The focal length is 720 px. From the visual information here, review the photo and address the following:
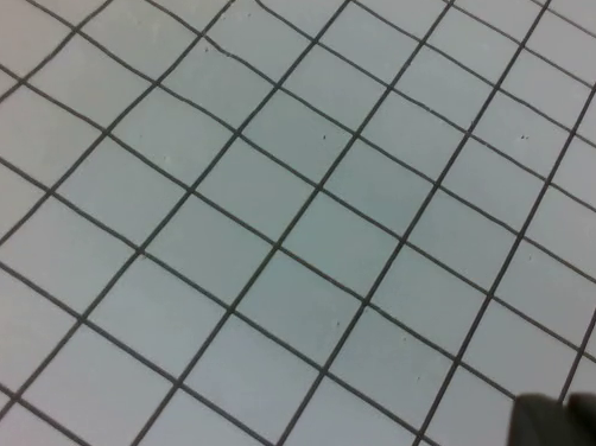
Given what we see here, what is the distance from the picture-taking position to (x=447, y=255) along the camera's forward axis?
0.36 meters

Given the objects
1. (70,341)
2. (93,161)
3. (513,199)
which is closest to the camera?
(70,341)

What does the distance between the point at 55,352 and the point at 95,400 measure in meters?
0.03

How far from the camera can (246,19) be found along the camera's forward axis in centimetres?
40.4

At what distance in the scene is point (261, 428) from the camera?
30.2 cm

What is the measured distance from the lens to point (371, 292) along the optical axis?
1.125 ft

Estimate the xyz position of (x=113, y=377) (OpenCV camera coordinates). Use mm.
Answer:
(-77, 65, 298)

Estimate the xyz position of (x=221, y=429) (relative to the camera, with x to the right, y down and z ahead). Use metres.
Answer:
(-0.032, 0.087, 0.298)

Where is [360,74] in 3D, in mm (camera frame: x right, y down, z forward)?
(34, -82, 405)

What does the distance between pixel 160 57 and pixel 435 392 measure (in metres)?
0.22

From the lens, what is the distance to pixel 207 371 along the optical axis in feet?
1.01

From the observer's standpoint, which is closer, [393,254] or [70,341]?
[70,341]

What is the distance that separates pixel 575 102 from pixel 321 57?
15.2 cm

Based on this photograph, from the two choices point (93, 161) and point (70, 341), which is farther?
point (93, 161)

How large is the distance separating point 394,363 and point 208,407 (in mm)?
88

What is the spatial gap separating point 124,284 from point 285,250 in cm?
7.7

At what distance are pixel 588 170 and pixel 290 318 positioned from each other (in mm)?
197

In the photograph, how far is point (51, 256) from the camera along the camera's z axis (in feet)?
1.03

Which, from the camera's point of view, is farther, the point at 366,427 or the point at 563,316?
the point at 563,316

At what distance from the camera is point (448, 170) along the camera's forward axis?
38.7 centimetres

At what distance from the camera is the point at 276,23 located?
1.337 feet

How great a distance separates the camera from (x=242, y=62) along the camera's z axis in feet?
1.28

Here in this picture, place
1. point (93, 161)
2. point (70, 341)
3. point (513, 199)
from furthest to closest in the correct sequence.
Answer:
point (513, 199) > point (93, 161) > point (70, 341)
